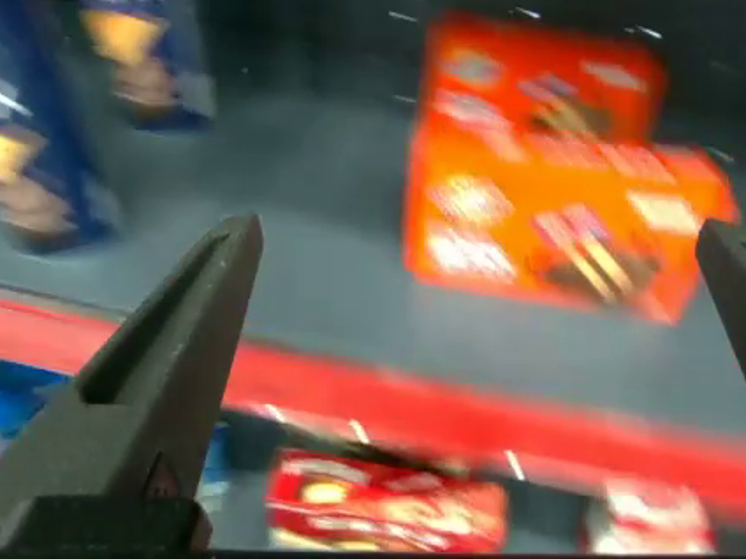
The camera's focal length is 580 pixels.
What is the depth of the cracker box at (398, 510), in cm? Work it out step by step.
Actual size ≈ 22.9 cm
Edge pixels: (270, 495), (506, 523)
Apparent size = sqrt((506 - 270)^2 + (523 - 495)^2) = 238 px
Distance = focal length * actual size / apparent size = 580 * 22.9 / 238 = 55.8 cm
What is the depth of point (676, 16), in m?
0.45
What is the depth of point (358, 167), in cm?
46.7
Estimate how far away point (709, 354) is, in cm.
35.5
